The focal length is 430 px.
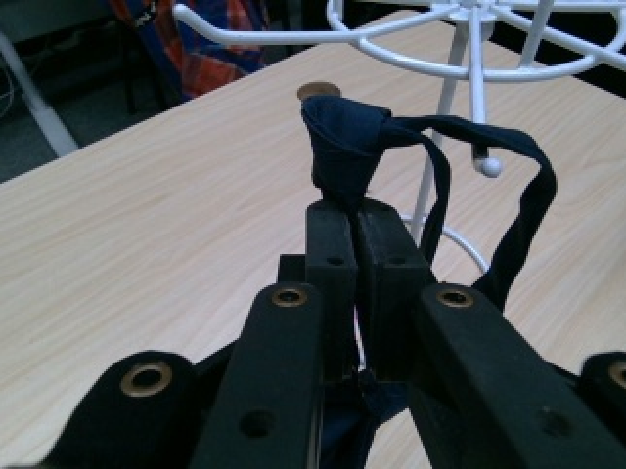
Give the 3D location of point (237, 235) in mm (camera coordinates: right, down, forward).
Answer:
(-62, 1, 350)

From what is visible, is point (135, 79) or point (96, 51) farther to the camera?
point (96, 51)

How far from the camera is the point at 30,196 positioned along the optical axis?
382 millimetres

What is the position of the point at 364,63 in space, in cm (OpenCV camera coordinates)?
(6.4, -21.1, 52.2)

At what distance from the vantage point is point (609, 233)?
34.4cm

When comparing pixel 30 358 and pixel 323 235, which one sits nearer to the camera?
pixel 323 235

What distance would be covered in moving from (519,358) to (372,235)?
0.043m

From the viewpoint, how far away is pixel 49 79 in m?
1.729

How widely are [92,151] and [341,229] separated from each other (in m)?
0.399

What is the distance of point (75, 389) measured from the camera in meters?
0.270

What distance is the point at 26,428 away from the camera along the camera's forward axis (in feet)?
0.838

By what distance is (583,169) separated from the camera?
0.393 metres

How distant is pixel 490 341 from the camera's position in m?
0.064

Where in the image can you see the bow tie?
[349,147]

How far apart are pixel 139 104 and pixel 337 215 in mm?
1698

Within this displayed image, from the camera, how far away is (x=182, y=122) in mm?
450

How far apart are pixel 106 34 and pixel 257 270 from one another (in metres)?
2.020
